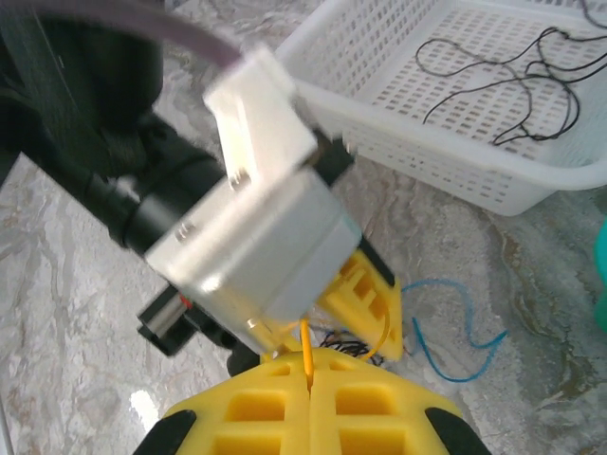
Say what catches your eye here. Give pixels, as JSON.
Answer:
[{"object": "thin yellow cable", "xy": [305, 341]}]

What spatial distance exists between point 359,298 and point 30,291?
1.189 ft

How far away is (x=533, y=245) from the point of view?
0.296m

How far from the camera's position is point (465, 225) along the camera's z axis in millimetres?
316

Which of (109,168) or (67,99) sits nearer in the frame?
(67,99)

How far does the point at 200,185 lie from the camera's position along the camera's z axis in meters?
0.151

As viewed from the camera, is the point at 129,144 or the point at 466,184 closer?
the point at 129,144

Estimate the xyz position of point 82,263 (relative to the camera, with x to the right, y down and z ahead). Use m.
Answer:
(-0.225, 0.036, 0.372)

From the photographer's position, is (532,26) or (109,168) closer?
(109,168)

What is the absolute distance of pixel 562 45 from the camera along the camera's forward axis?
1.280ft

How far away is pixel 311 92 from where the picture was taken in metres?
0.281

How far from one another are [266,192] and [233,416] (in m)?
0.046

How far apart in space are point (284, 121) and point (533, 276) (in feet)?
0.892

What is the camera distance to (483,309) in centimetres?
27.8

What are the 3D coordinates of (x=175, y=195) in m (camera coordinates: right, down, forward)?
(-0.051, -0.013, 0.148)

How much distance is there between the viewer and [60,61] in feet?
0.354

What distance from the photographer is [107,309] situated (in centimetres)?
33.9

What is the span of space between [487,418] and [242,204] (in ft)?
0.809
